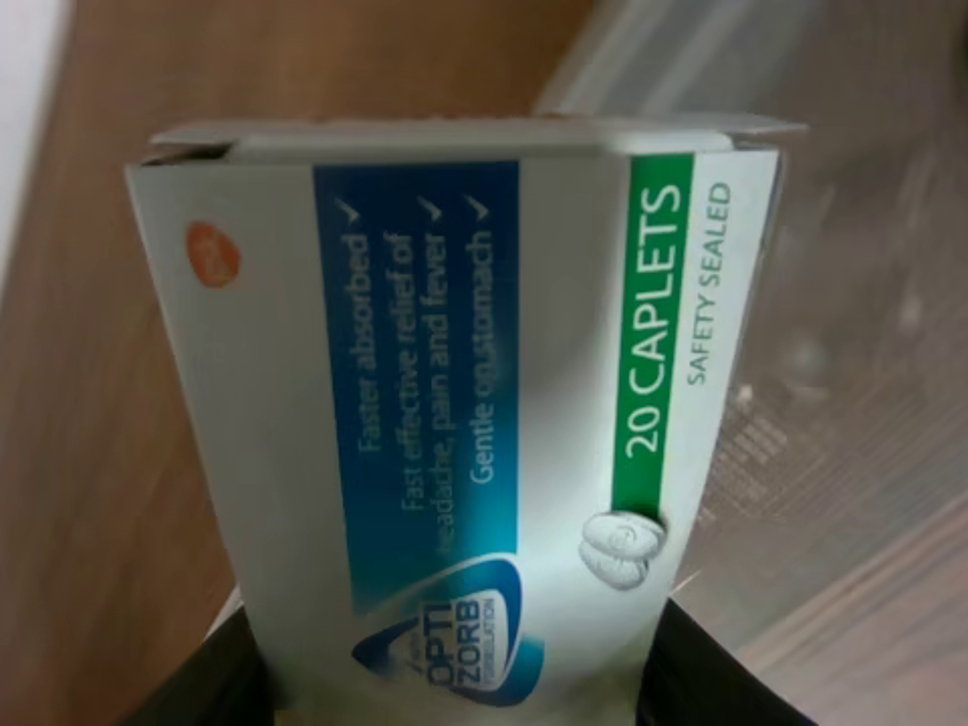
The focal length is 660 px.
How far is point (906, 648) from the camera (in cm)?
19.0
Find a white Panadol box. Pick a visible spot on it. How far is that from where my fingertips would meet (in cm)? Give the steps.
Where the fingertips would meet: pixel (458, 596), depth ~ 9.5 cm
White Panadol box: pixel (452, 285), depth ~ 5.4 cm
Forward = object depth - fingertip depth = 5.4 - 9.5 = -4.1 cm
Right of the fingertips ~ 0.0 cm
Down from the fingertips ~ -4.0 cm
Straight-line distance = sqrt(forward**2 + right**2 + down**2) = sqrt((-4.1)**2 + 0.0**2 + (-4.0)**2) = 5.7 cm
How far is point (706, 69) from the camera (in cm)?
18.0
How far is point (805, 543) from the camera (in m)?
0.197
